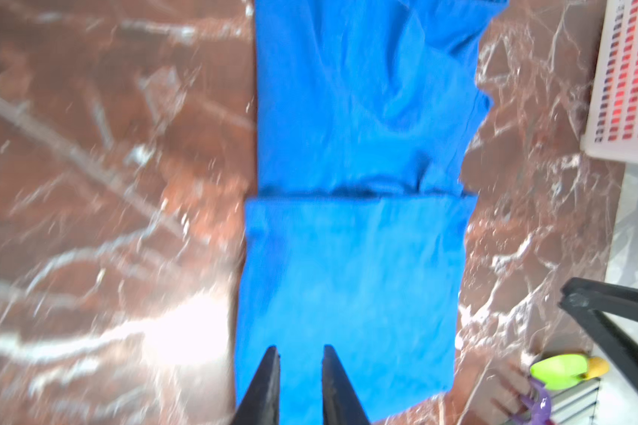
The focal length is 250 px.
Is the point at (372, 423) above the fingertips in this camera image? No.
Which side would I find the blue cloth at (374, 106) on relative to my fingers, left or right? Right.
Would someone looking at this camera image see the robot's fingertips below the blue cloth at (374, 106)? Yes.
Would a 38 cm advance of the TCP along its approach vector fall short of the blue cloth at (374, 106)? No.
